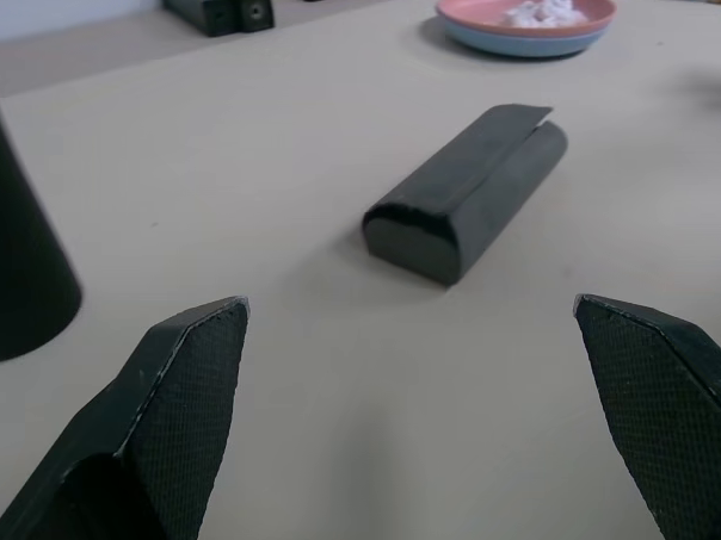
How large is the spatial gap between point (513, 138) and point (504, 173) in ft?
0.115

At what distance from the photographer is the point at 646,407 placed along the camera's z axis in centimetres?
7.5

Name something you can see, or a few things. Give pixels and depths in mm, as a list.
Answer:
- case [466,196]: 232 mm

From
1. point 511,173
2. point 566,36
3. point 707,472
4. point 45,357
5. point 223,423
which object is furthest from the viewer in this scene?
point 566,36

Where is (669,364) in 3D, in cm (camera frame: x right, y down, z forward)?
(4.6, 1.4, 6.9)

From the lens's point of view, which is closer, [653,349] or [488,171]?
[653,349]

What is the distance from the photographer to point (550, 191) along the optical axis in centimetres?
30.1

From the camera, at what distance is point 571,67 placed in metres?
0.464

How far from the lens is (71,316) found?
8.98 inches

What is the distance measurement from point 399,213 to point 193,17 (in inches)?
19.98

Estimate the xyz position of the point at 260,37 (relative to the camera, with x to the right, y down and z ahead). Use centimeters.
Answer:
(-11.8, -27.6, 55.5)

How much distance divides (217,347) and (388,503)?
0.101m

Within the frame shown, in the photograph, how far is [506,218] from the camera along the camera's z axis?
261mm

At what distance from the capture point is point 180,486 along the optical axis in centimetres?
6.6

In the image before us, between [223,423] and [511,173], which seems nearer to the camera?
[223,423]

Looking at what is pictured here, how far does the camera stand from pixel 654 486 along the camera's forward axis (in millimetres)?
73

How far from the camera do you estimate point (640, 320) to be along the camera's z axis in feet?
0.250

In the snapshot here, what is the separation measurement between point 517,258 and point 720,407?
19.8 centimetres
